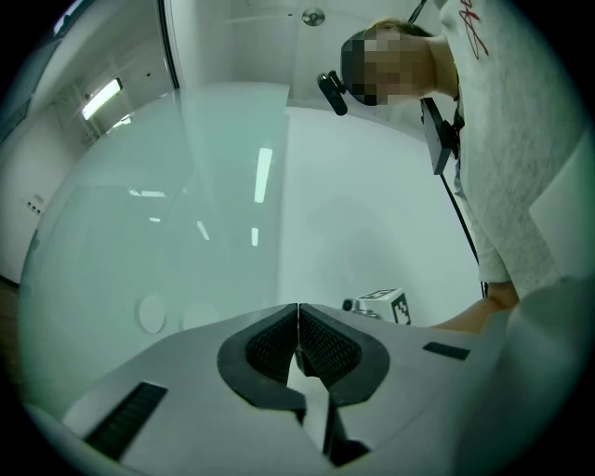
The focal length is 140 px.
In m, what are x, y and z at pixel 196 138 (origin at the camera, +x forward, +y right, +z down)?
(0.582, -0.561, -0.550)

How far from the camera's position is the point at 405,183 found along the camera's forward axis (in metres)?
0.503

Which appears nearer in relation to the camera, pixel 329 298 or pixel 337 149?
pixel 329 298

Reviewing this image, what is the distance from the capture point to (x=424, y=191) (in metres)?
0.503

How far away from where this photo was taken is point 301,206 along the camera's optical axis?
44.6 centimetres

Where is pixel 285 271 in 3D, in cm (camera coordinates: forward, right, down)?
(37.5, -3.3, 9.3)

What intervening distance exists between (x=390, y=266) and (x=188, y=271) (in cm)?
60.5

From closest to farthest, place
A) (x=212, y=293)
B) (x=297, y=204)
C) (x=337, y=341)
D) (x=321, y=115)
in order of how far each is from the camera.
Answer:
1. (x=337, y=341)
2. (x=212, y=293)
3. (x=297, y=204)
4. (x=321, y=115)

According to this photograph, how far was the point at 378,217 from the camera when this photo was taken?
0.438 metres

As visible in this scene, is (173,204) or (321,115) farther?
(321,115)

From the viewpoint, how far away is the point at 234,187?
1.529 feet

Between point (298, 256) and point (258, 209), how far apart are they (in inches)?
7.81

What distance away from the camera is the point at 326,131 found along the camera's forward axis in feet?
2.021

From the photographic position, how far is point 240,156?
1.740 ft

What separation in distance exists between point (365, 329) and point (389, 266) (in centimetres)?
40.2

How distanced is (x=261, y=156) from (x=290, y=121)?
0.356 m

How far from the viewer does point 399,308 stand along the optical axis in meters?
0.156

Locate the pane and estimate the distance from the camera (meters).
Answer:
(187,205), 0.420 meters
